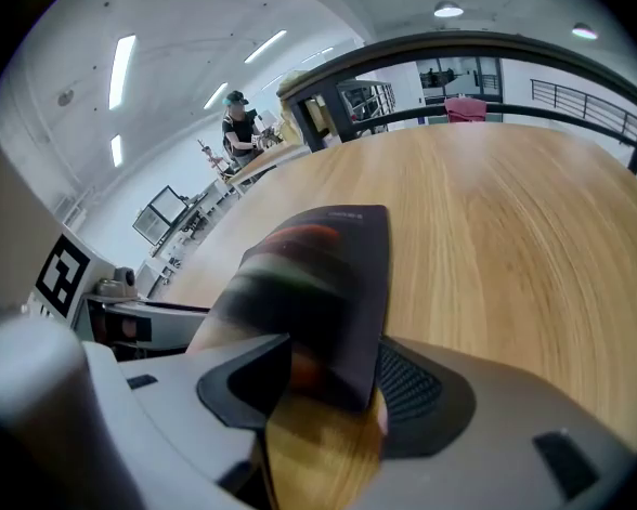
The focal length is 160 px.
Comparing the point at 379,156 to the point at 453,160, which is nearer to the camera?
the point at 453,160

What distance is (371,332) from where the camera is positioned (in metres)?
0.103

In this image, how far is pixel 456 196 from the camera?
143mm

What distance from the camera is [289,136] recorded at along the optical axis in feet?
2.149

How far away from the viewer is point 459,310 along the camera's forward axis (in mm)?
85

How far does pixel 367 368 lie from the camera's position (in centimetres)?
10.2

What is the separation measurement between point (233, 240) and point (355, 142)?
0.418m

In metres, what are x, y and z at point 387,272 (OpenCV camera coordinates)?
(0.057, 0.014, 0.128)

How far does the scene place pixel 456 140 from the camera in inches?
8.44

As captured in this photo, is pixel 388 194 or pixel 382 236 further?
pixel 388 194

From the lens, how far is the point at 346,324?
0.110m

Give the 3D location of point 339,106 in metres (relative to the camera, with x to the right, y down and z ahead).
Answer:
(0.064, -0.513, 0.448)

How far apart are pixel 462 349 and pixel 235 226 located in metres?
0.451

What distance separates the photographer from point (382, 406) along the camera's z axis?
0.074m

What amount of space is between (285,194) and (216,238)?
229mm

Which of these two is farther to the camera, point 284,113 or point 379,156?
point 284,113

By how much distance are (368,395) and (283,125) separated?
87.0 cm

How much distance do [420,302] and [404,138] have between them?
387mm

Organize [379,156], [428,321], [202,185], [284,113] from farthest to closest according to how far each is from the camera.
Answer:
[202,185]
[284,113]
[379,156]
[428,321]

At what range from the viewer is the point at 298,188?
13.66 inches

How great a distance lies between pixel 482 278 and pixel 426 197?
0.114 m

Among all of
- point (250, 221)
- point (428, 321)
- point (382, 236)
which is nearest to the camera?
point (428, 321)

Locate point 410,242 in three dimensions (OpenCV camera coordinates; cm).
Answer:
(8.5, -1.3, 13.8)
